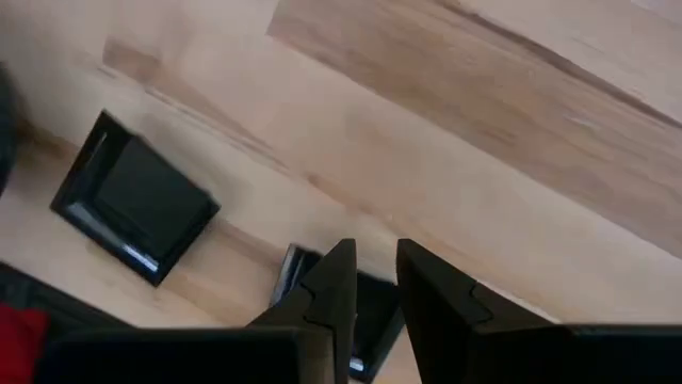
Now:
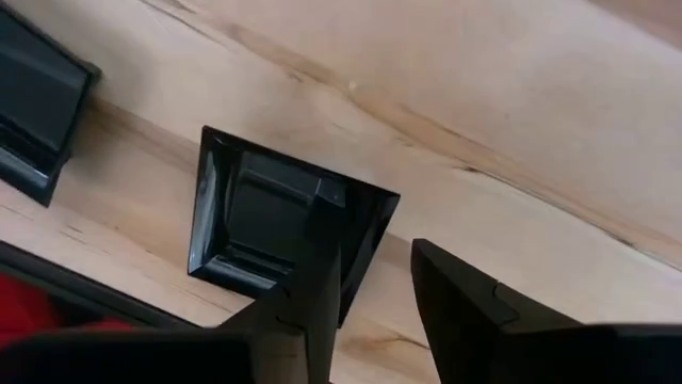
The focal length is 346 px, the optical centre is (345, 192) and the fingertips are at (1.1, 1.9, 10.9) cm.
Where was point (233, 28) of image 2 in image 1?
[312, 176]
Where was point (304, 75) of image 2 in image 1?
[356, 208]
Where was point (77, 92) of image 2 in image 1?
[194, 211]
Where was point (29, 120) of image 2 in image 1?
[153, 225]
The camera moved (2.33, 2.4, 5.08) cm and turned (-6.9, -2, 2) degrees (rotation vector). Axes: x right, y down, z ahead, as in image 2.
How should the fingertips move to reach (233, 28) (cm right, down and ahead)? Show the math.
In image 1: (312, 176)
Lens distortion: small
Without the rotation = (312, 176) rotated by (6.9, 2, -2) degrees = (323, 135)
Parallax in y = 135 - 28 = 107 px
Pixels from centre = 135 - 192 = -57 px
Depth = (focal length * move down - pixels from centre * move ahead) / parallax = (346 * 2.4 - (-57) * 5.08) / 107 = (830.4 - (-289.56)) / 107 = 1119.96 / 107 = 10.5 cm
Right of the camera = (x - centre x) * depth / focal length = (233 - 345) * 10.5 / 346 = -3.4 cm
Down from the camera = (y - centre y) * depth / focal length = (28 - 192) * 10.5 / 346 = -5.0 cm
From the fingertips = (right, down, depth) - fingertips = (-3.4, -5.0, 10.5) - (1.1, 1.9, 10.9) = (-4.5, -6.9, -0.4) cm
Would the fingertips close on that exact spot? no
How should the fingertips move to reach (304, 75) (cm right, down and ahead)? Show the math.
In image 1: (356, 208)
Lens distortion: small
Without the rotation = (356, 208) rotated by (6.9, 2, -2) degrees = (368, 166)
Parallax in y = 166 - 75 = 91 px
Pixels from centre = 166 - 192 = -26 px
Depth = (focal length * move down - pixels from centre * move ahead) / parallax = (346 * 2.4 - (-26) * 5.08) / 91 = (830.4 - (-132.08)) / 91 = 962.48 / 91 = 10.6 cm
Right of the camera = (x - centre x) * depth / focal length = (304 - 345) * 10.6 / 346 = -1.3 cm
Down from the camera = (y - centre y) * depth / focal length = (75 - 192) * 10.6 / 346 = -3.6 cm
From the fingertips = (right, down, depth) - fingertips = (-1.3, -3.6, 10.6) - (1.1, 1.9, 10.9) = (-2.4, -5.5, -0.3) cm
Would the fingertips close on that exact spot? no
